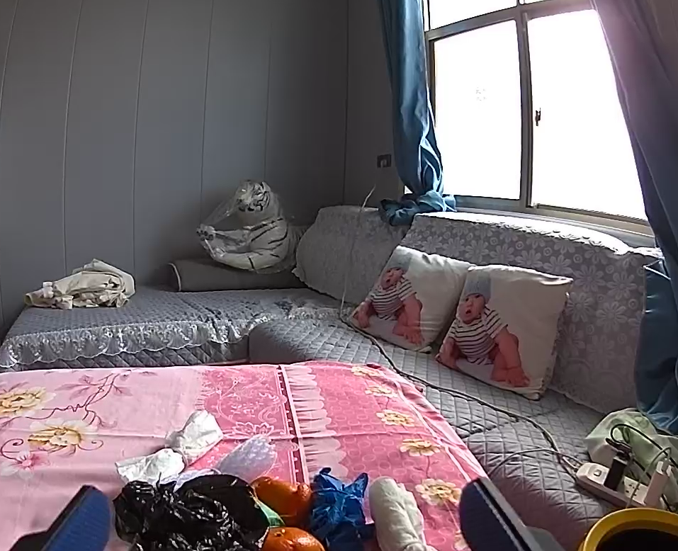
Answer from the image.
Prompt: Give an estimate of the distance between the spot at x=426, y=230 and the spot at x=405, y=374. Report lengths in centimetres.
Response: 88.1 centimetres

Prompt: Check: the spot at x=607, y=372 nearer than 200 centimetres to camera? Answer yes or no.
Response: yes

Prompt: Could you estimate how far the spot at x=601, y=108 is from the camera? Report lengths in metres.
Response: 1.589 metres

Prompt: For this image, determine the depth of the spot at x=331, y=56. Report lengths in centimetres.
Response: 279.2 centimetres

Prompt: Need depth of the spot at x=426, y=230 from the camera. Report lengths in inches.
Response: 74.3 inches

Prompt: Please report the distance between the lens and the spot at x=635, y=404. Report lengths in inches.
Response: 37.9 inches

